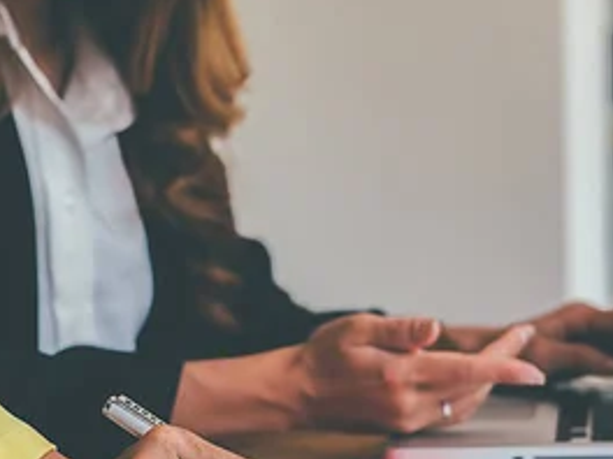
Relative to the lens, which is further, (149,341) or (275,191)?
(275,191)

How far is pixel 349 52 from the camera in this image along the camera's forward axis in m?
3.36

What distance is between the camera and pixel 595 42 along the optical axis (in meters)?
3.12

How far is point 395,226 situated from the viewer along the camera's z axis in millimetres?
3307

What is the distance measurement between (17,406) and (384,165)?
2056 millimetres

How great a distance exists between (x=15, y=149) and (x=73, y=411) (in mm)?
396

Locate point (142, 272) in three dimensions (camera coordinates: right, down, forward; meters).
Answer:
(-0.16, 0.04, 1.74)

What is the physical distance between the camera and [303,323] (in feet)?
5.75

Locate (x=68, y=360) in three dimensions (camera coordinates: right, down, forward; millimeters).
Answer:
(-178, 98, 1340)

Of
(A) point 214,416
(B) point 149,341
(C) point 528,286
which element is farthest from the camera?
(C) point 528,286

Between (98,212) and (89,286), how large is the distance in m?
0.08

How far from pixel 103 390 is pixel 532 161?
1.87 metres

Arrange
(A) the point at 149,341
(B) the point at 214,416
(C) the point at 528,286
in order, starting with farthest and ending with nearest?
(C) the point at 528,286 → (A) the point at 149,341 → (B) the point at 214,416

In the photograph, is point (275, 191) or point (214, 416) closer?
point (214, 416)

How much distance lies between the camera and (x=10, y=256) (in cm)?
162

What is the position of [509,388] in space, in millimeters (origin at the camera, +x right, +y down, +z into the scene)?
(179, 140, 1586)

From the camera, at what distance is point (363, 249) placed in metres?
3.37

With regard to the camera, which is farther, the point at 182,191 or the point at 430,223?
the point at 430,223

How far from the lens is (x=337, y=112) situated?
11.1 ft

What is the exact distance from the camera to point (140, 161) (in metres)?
1.75

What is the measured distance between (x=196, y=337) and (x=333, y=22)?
5.67ft

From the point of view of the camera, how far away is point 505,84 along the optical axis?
3.12 m
